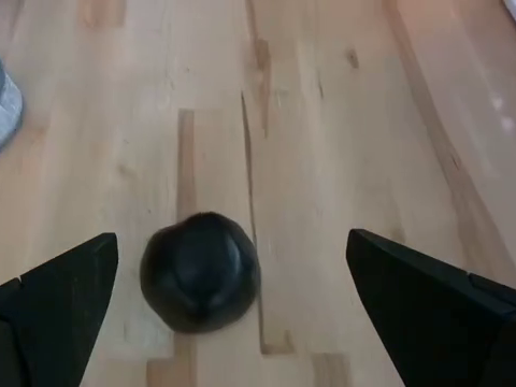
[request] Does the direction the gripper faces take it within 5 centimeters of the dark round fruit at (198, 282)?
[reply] yes
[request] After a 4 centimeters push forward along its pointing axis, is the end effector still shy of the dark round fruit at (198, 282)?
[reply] no
